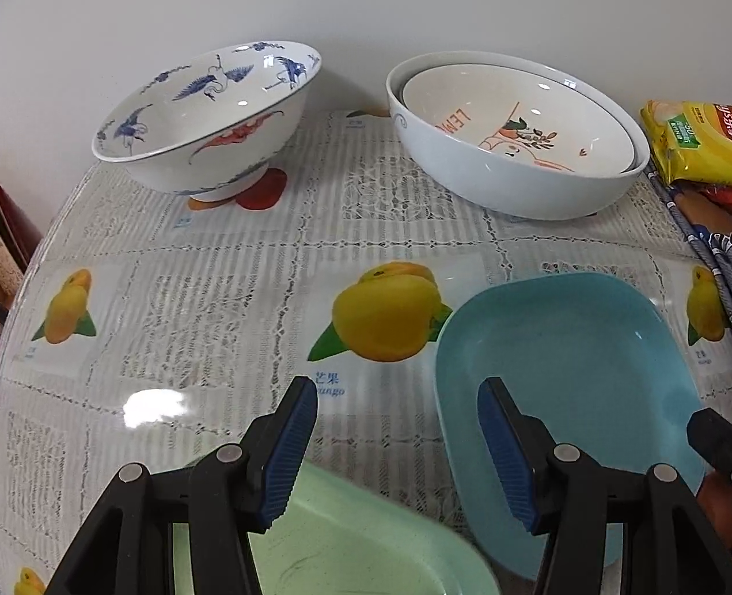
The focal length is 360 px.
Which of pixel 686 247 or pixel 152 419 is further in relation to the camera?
pixel 686 247

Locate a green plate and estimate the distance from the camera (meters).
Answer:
(357, 573), 0.112 meters

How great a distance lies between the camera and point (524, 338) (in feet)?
0.552

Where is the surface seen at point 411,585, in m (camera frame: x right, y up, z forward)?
(0.015, -0.116, 0.107)

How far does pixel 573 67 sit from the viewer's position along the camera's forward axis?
26.3cm

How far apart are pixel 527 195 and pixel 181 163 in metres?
0.200

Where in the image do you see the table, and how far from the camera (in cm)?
(219,298), 20.1 cm

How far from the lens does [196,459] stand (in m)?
0.137

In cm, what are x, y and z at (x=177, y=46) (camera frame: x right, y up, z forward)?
(-19.7, 24.9, 25.2)

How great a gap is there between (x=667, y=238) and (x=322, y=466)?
31.1cm

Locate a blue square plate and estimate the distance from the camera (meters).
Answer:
(570,383), 0.156 meters

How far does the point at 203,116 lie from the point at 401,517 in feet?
1.108

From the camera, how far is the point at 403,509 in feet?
0.356

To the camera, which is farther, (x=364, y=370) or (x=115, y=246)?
(x=115, y=246)

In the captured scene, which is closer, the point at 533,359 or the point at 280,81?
the point at 533,359

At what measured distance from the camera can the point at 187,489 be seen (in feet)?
0.225

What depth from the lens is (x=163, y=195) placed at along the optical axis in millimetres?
262

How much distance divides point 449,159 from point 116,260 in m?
0.249

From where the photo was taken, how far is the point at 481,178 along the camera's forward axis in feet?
0.590

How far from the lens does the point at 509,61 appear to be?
0.253 meters

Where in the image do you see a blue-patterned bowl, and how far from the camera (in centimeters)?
(207, 118), 27.5 centimeters
